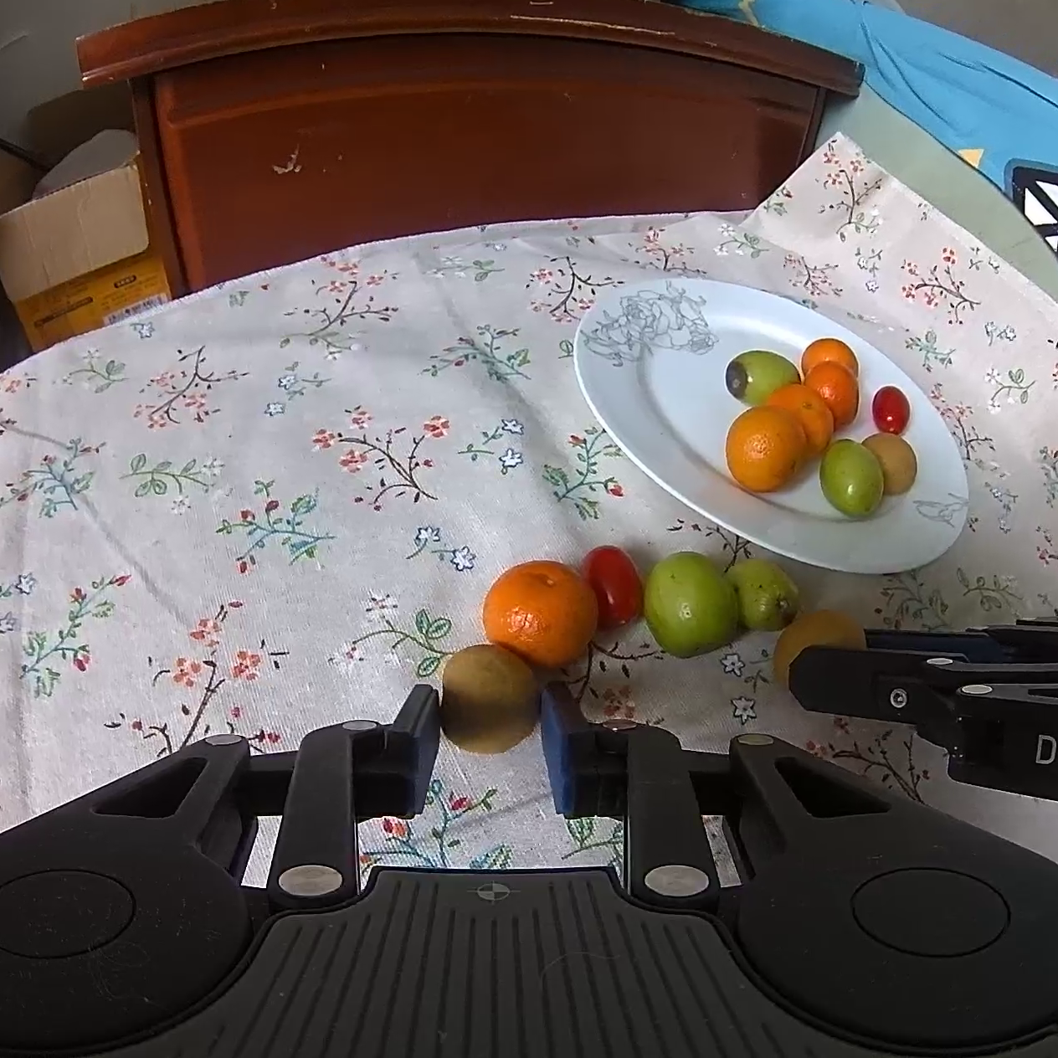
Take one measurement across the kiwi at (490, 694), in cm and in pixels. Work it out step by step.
Physical size ≈ 2.8 cm
Edges: (490, 644), (490, 754)
Size in pixels = 754 - 644 = 110 px
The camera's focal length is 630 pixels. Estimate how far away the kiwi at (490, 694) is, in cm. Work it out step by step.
Depth = focal length × physical size / size in pixels = 630 × 2.8 / 110 = 16.0 cm
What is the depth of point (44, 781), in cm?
14.6
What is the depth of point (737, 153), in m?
0.35
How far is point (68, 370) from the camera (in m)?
0.26
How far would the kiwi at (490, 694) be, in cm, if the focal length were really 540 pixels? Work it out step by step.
Depth = focal length × physical size / size in pixels = 540 × 2.8 / 110 = 13.7 cm
